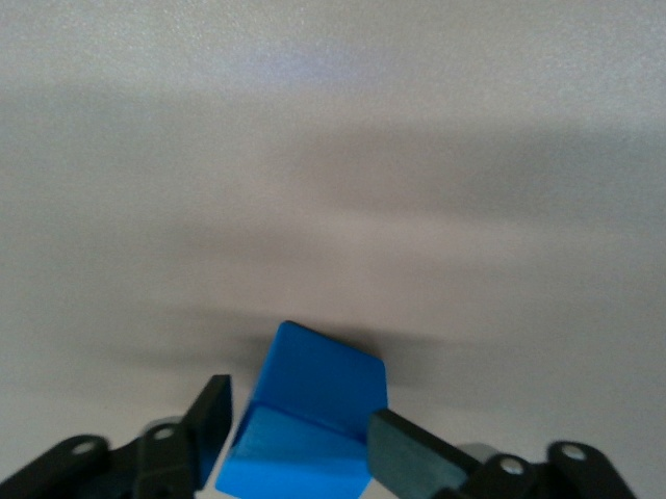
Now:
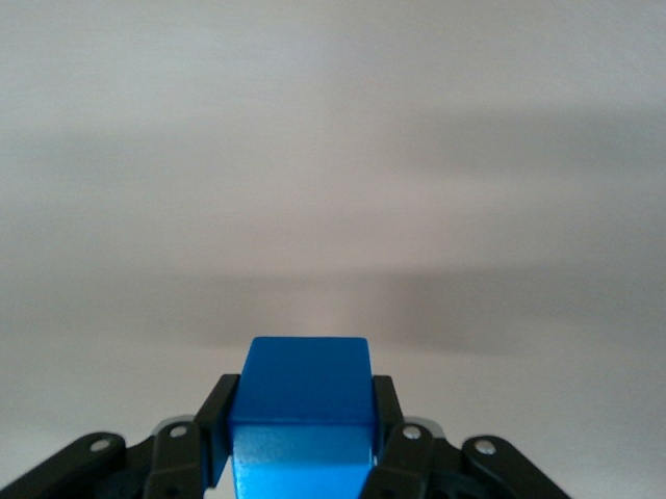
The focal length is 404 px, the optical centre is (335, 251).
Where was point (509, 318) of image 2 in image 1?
[426, 357]
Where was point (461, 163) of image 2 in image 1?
[360, 93]
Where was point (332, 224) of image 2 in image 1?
[149, 180]
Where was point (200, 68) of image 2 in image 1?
out of view
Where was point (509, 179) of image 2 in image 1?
[438, 129]
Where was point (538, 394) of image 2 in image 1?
hidden
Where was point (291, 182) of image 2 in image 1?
[78, 100]
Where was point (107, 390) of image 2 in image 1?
out of view
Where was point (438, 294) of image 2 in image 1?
[319, 311]
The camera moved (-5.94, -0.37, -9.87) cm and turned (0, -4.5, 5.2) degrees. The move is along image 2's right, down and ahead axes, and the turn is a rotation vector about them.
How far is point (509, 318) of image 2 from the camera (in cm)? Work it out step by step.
In image 1: (426, 357)
Lens distortion: small
With the camera's turn undone = (426, 357) rotated by (0, 4.5, -5.2) degrees = (470, 349)
Parallax in x = 470 - 509 = -39 px
Pixels from centre = 470 - 335 = 135 px
Depth = (focal length * move right - pixels from centre * move ahead) / parallax = (404 * (-5.94) - 135 * (-9.87)) / (-39) = (-2399.76 - (-1332.45)) / (-39) = -1067.31 / (-39) = 27.4 cm
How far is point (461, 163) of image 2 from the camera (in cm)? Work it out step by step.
In image 1: (360, 93)
Lens distortion: small
With the camera's turn undone = (360, 93) rotated by (0, 4.5, -5.2) degrees = (377, 89)
Parallax in x = 377 - 461 = -84 px
Pixels from centre = 377 - 335 = 42 px
Depth = (focal length * move right - pixels from centre * move ahead) / parallax = (404 * (-5.94) - 42 * (-9.87)) / (-84) = (-2399.76 - (-414.54)) / (-84) = -1985.22 / (-84) = 23.6 cm
